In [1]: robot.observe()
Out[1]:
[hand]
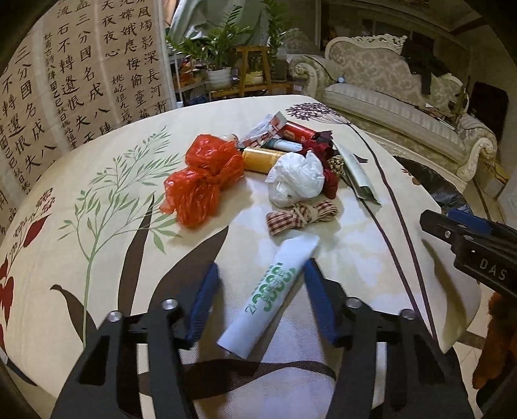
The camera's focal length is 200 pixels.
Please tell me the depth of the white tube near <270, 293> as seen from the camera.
0.102 metres.

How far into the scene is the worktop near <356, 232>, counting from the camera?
0.143 metres.

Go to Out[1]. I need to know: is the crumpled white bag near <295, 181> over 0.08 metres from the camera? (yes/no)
Yes.

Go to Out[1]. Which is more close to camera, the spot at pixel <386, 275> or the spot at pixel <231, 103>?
The spot at pixel <386, 275>.

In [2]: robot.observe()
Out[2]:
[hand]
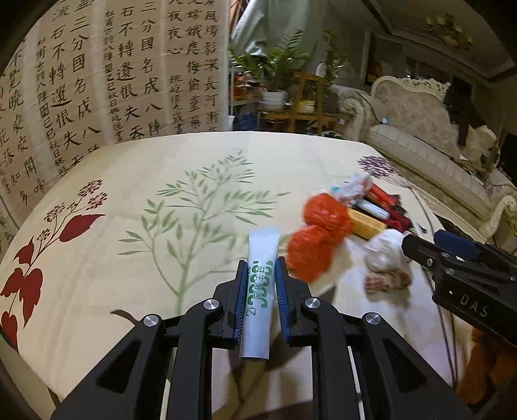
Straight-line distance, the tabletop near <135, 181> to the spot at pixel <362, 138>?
1.648 metres.

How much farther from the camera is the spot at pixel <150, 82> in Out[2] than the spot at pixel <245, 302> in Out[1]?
0.493 metres.

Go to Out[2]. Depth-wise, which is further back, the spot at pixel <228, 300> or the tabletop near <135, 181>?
The tabletop near <135, 181>.

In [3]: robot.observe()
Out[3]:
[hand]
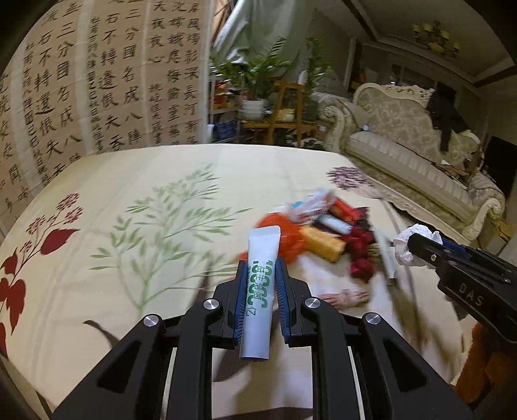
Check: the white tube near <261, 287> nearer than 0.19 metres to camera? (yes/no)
Yes.

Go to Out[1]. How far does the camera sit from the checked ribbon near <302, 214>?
0.140 metres.

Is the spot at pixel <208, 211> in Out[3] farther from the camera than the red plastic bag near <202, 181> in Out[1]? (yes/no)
Yes.

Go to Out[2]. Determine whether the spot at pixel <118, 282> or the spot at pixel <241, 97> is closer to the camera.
The spot at pixel <118, 282>.

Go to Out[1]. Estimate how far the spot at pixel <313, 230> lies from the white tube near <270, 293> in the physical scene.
0.063 metres.

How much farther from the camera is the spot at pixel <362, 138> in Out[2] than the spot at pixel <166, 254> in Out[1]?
1.260 metres.

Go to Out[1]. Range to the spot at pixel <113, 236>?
0.144 metres.

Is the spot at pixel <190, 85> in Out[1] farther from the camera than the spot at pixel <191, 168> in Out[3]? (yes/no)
Yes.

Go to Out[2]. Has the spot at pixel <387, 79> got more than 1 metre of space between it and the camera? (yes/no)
Yes.

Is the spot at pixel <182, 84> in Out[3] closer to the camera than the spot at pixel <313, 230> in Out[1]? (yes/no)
No.

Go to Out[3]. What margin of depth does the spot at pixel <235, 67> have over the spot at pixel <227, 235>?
0.769 metres.

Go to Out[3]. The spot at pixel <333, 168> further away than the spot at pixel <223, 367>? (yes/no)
Yes.

